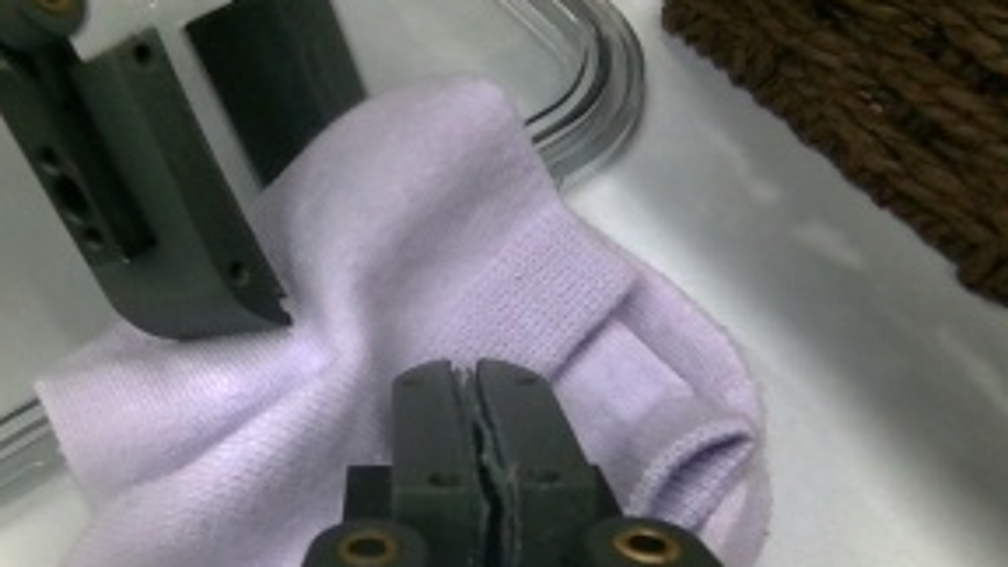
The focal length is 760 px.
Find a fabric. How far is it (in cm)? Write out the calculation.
Position in the image: (439, 260)
Opposite edges: (54, 420), (695, 307)
Apparent span = sqrt((695 - 54)^2 + (420 - 307)^2) = 651 px
Real span ≈ 8.2 cm
Depth = focal length * real span / apparent span = 760 * 8.2 / 651 = 9.6 cm
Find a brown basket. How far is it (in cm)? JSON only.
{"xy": [946, 71], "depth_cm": 11.3}
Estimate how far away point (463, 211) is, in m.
0.100
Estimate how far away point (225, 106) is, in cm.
12.8
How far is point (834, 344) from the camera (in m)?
0.125
